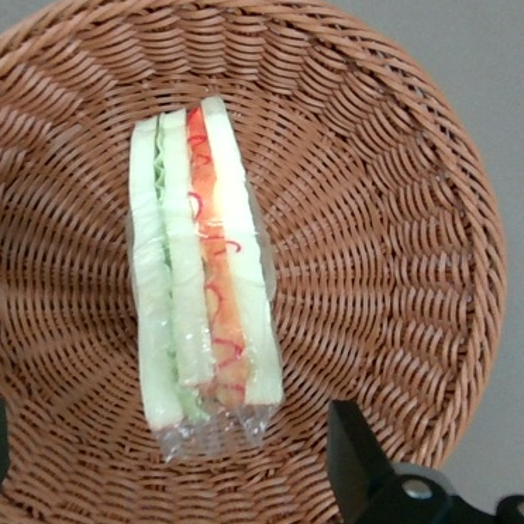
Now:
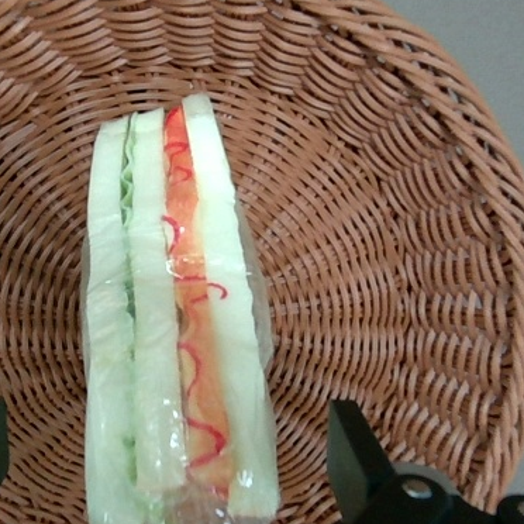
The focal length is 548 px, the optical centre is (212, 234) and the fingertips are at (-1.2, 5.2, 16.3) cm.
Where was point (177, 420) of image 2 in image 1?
[207, 333]
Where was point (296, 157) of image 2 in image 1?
[295, 145]
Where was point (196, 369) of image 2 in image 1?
[219, 302]
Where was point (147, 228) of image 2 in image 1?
[177, 202]
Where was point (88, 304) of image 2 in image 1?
[135, 259]
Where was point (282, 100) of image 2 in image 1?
[282, 99]
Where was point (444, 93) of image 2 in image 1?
[411, 90]
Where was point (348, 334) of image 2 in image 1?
[342, 292]
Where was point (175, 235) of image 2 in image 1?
[199, 206]
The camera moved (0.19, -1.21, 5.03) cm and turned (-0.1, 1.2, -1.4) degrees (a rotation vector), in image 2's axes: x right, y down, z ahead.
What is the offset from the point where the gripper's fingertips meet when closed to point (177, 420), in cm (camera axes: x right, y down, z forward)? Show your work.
Match in image 1: (207, 333)
Lens distortion: small
Corrected for the turn = (207, 333) rotated by (0.1, -1.2, 1.4) degrees = (193, 332)
Disparity in y = 332 - 420 = -88 px
Pixels from centre = 332 - 234 = 98 px
Depth = (focal length * move down - pixels from centre * move ahead) / disparity = (548 * (-1.21) - 98 * 5.03) / (-88) = (-663.08 - 492.94) / (-88) = -1156.02 / (-88) = 13.1 cm
Right of the camera = (x - centre x) * depth / focal length = (177 - 212) * 13.1 / 548 = -0.8 cm
Down from the camera = (y - centre y) * depth / focal length = (420 - 234) * 13.1 / 548 = 4.4 cm
Offset = (right, down, depth) - fingertips = (-0.8, 4.4, 13.1) - (-1.2, 5.2, 16.3) = (0.4, -0.8, -3.2) cm
Would the fingertips close on that exact spot? maybe
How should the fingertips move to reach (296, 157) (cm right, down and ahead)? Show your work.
Match in image 1: (295, 145)
Lens distortion: small
Corrected for the turn = (295, 145) rotated by (0.1, -1.2, 1.4) degrees = (285, 146)
Disparity in x = 285 - 296 = -11 px
Pixels from centre = 285 - 212 = 73 px
Depth = (focal length * move right - pixels from centre * move ahead) / disparity = (548 * 0.19 - 73 * 5.03) / (-11) = (104.12 - 367.19) / (-11) = -263.07 / (-11) = 23.9 cm
Right of the camera = (x - centre x) * depth / focal length = (296 - 212) * 23.9 / 548 = 3.7 cm
Down from the camera = (y - centre y) * depth / focal length = (157 - 234) * 23.9 / 548 = -3.4 cm
Offset = (right, down, depth) - fingertips = (3.7, -3.4, 23.9) - (-1.2, 5.2, 16.3) = (4.9, -8.6, 7.6) cm
Would the fingertips close on that exact spot? no
